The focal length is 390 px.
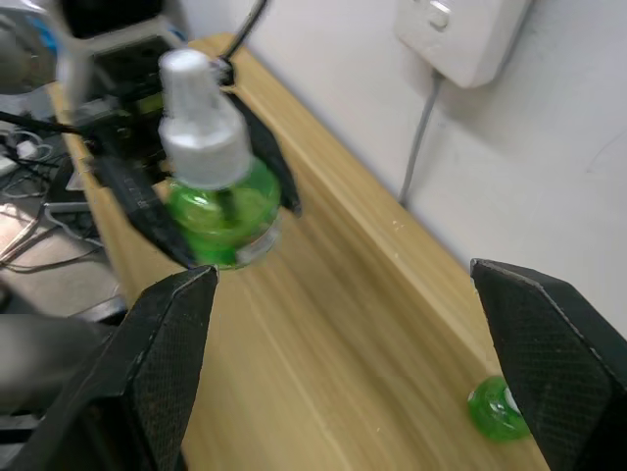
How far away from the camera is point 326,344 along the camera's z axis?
33.9 cm

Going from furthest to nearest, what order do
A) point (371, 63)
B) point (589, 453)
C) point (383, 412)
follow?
point (371, 63) > point (383, 412) > point (589, 453)

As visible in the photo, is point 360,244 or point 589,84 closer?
point 589,84

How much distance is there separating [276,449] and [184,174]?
0.819ft

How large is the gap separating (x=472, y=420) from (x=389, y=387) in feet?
0.225

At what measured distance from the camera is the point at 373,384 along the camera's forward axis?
319mm

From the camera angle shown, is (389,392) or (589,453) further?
(389,392)

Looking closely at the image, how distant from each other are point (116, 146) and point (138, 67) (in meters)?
0.037

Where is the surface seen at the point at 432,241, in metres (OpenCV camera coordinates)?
(0.125, 0.009, 0.398)

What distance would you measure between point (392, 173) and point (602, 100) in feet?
0.726

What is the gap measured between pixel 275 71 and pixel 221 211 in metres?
0.478

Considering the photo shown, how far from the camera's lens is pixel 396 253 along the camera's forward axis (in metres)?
0.392

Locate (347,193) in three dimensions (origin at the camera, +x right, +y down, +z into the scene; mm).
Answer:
(39, -45, 438)

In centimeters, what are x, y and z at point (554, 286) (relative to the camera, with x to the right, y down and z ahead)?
(4.9, 1.1, 7.6)

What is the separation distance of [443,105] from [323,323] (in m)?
0.212

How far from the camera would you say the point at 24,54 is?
214 millimetres

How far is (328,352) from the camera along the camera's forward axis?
33.5 cm

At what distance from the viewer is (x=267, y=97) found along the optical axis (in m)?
0.543

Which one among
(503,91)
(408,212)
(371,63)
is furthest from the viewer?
(408,212)

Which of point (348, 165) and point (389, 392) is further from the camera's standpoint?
point (348, 165)

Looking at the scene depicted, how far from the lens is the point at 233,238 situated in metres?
0.144

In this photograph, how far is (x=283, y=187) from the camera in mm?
163

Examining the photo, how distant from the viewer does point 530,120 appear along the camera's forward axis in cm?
24.3
